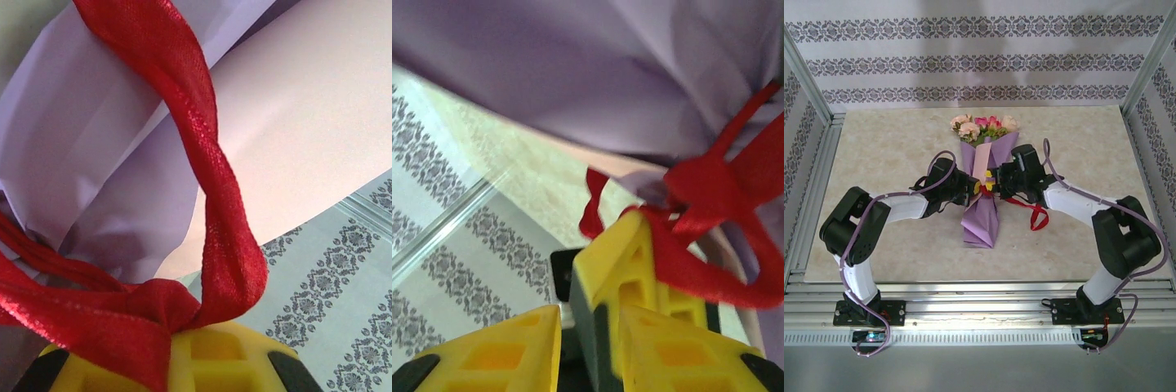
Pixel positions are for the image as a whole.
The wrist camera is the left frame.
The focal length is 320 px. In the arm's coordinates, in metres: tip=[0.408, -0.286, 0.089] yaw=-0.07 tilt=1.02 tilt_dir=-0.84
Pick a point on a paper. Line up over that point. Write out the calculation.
Paper: at (97, 146)
Spot straight below the gripper: (95, 251)
Offset right in the image ≈ 0.018 m
Offset up in the image ≈ 0.027 m
Image right, in the arm's axes = (cos(yaw), sin(yaw)) = (cos(-0.07), sin(-0.07)) = (0.998, -0.070)
Image up, in the arm's axes = (-sin(yaw), cos(yaw)) = (0.070, 0.998)
Move = offset right * image right + offset up * image up = 0.018 * (0.998, -0.070) + 0.027 * (0.070, 0.998) = (0.020, 0.026) m
New position = tip + move = (0.408, -0.286) + (0.020, 0.026) = (0.428, -0.260) m
Length of the move = sqrt(0.020^2 + 0.026^2) = 0.033 m
Lined up already (within 0.02 m)? 0.033 >= 0.02, so no
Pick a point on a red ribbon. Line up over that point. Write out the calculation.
Red ribbon: at (154, 314)
Spot straight below the gripper: (95, 251)
Offset right in the image ≈ -0.004 m
Offset up in the image ≈ 0.022 m, after correcting for the viewing angle (in raw pixels, the point is below the landing spot)
Image right, in the arm's axes = (cos(yaw), sin(yaw)) = (cos(-0.07), sin(-0.07)) = (0.998, -0.070)
Image up, in the arm's axes = (-sin(yaw), cos(yaw)) = (0.070, 0.998)
Move = offset right * image right + offset up * image up = -0.004 * (0.998, -0.070) + 0.022 * (0.070, 0.998) = (-0.002, 0.022) m
New position = tip + move = (0.408, -0.286) + (-0.002, 0.022) = (0.406, -0.264) m
Length of the move = sqrt((-0.002)^2 + 0.022^2) = 0.022 m
Lined up already (within 0.02 m)? 0.022 >= 0.02, so no
